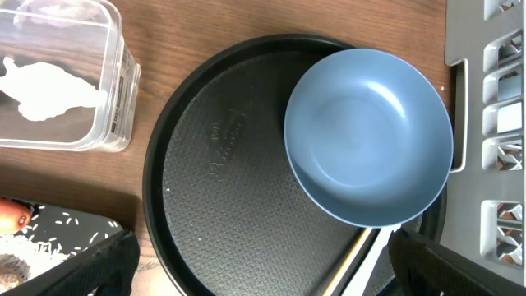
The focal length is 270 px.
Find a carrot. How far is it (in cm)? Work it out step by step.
Pixel: (15, 214)
Opposite edges: (15, 202), (15, 232)
Size in the image = 232 - 202 = 30 px
Real size ≈ 2.9 cm
Distance from the camera = focal length * real size / size in the image = 270 * 2.9 / 30 = 26.1 cm
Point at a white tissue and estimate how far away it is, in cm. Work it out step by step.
Pixel: (48, 90)
Opposite edges: (48, 118), (56, 67)
Size in the image = sqrt((56 - 48)^2 + (118 - 67)^2) = 52 px
Real size ≈ 5.7 cm
Distance from the camera = focal length * real size / size in the image = 270 * 5.7 / 52 = 29.6 cm
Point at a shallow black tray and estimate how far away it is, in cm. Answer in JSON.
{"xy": [234, 218], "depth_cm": 31.0}
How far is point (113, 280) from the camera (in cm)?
8.2
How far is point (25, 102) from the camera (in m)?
0.273
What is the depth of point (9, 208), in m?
0.258
